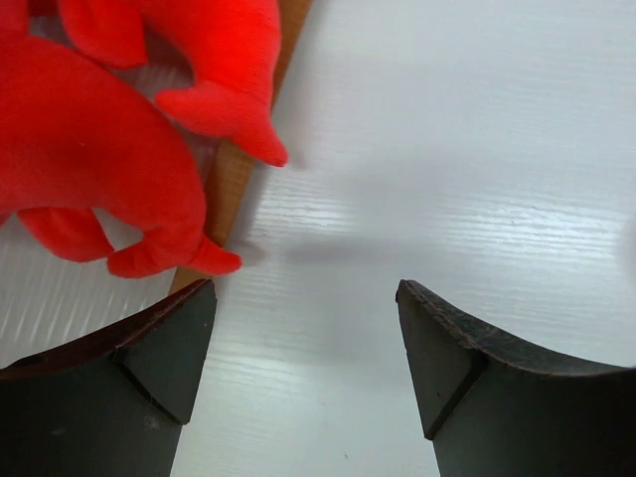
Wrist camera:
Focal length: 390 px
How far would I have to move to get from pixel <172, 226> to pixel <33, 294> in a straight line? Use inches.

5.3in

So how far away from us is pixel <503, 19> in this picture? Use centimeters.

20.7cm

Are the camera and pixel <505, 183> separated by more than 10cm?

Yep

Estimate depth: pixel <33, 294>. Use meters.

0.246m

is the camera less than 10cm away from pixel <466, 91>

Nope

